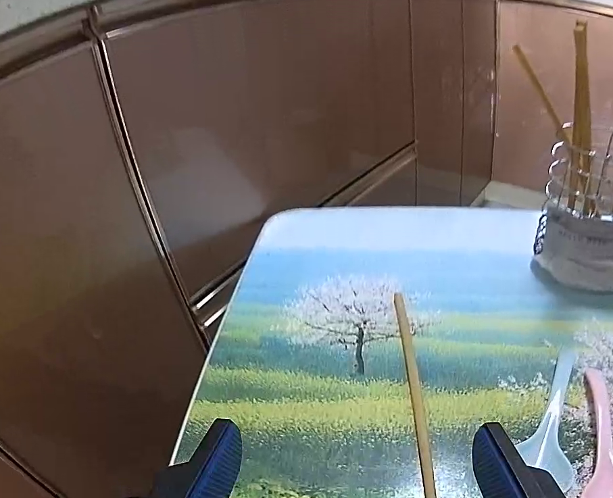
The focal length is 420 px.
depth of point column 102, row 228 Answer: Roughly 0.351 meters.
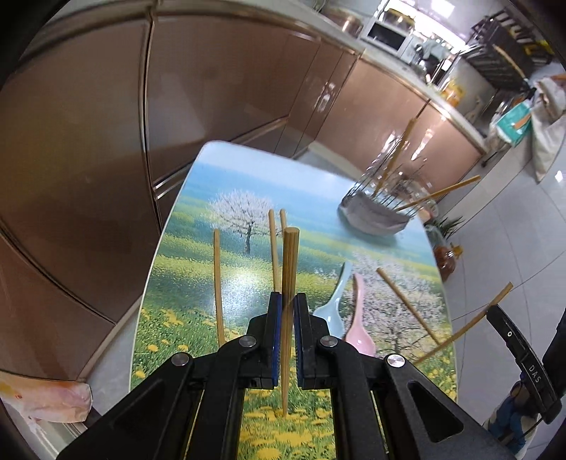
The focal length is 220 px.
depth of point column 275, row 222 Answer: Roughly 0.354 meters.
